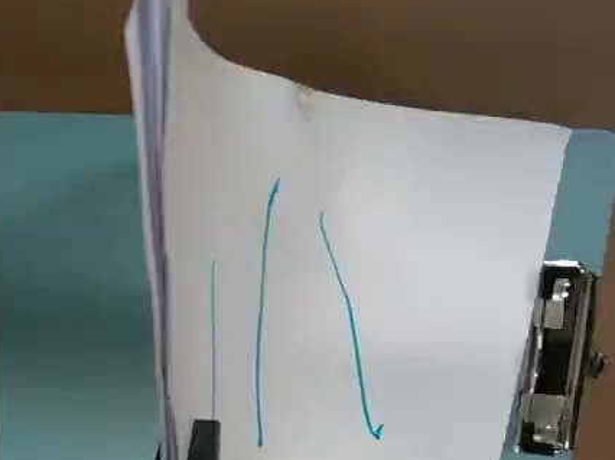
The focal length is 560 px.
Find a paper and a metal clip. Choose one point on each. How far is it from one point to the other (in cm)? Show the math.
Paper: pixel (355, 242), depth ~ 27.4 cm
Metal clip: pixel (560, 361), depth ~ 27.2 cm
Offset in the image plane ~ 11.6 cm
Depth offset = 27.4 - 27.2 = 0.2 cm
Distance = sqrt(offset in the image plane**2 + depth offset**2) = sqrt(11.6**2 + 0.2**2) = 11.6 cm
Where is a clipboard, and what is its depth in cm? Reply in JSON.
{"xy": [75, 420], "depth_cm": 31.2}
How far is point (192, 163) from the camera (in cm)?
25.8
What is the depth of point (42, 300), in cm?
30.2
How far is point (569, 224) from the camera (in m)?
0.264
